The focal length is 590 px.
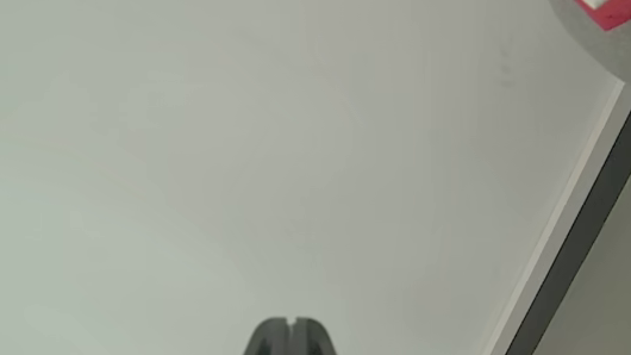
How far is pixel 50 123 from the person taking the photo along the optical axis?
0.633m

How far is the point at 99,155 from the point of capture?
65.0 centimetres

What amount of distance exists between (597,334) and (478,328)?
5.85 inches

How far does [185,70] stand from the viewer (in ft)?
2.075

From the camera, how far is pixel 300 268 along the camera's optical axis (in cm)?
72.3

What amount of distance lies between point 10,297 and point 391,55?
532mm

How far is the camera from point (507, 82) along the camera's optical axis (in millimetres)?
677

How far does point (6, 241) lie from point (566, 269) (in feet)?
2.287

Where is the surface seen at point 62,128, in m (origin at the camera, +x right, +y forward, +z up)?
(-0.272, 0.636, 0.052)

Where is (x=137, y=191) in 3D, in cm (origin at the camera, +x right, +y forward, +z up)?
(-20.4, 66.7, -1.5)

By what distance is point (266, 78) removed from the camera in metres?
0.645

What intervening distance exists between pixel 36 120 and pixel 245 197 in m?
0.236

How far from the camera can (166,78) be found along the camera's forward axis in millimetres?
633

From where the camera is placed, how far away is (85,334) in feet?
2.361

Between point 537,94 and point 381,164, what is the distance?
188mm

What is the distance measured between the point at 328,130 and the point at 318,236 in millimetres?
129

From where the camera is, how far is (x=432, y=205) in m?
0.715

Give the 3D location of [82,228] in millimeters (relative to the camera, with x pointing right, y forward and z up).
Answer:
(-274, 674, -58)
